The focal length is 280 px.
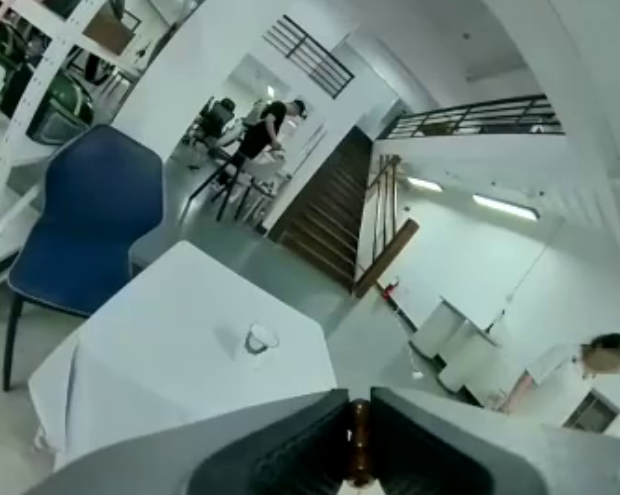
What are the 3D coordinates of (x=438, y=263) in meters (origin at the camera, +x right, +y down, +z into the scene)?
(2.070, 0.256, 4.231)

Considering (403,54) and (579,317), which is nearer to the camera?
(579,317)

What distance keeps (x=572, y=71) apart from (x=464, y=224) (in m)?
3.230

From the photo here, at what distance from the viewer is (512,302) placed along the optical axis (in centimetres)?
286.6

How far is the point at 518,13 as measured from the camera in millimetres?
1115

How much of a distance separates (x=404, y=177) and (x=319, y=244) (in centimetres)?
249.3

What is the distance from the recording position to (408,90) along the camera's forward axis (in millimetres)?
6385

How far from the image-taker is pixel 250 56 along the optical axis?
19.261 ft

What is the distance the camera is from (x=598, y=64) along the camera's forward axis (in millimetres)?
1044

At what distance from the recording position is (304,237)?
12.228 feet

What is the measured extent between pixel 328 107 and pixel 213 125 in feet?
9.033

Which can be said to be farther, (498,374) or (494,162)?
(494,162)

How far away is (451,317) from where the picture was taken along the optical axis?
319.8 centimetres

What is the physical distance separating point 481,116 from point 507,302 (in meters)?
3.077

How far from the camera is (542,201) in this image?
293.0 centimetres

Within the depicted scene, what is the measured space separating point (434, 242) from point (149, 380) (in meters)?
4.744

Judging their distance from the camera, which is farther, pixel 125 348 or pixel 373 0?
pixel 373 0

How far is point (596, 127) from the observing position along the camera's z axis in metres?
1.316

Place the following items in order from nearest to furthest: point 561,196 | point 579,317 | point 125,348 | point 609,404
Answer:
point 125,348 → point 609,404 → point 579,317 → point 561,196

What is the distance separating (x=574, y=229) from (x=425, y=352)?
2530 mm

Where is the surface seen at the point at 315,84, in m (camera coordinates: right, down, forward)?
(0.027, -3.916, 6.286)

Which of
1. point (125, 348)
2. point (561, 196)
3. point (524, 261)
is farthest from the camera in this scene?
point (524, 261)

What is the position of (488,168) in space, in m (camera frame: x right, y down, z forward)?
(2.388, -1.111, 3.257)
